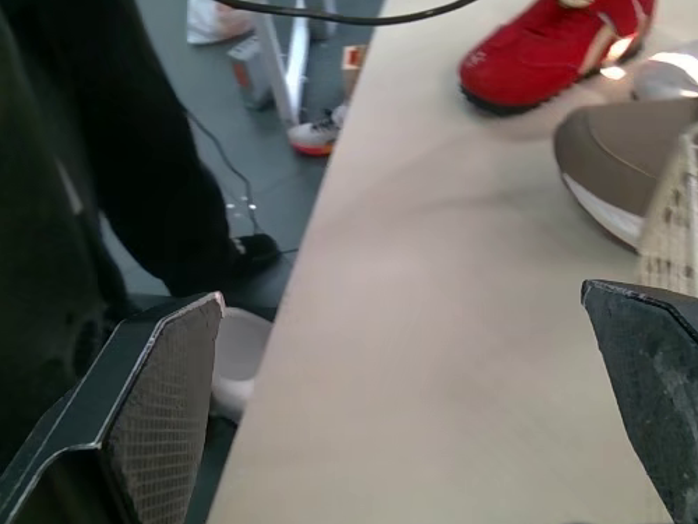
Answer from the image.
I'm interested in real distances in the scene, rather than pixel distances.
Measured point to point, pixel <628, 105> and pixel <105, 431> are 0.338 m apart.
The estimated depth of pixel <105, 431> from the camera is 0.061 m.
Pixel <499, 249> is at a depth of 0.333 m.
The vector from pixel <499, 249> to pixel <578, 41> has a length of 0.173 m.
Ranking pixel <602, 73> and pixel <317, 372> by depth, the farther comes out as pixel <602, 73>.
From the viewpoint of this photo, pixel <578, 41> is 0.385 m away.
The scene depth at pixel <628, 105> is 0.316 m.
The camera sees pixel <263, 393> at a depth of 0.303 m.
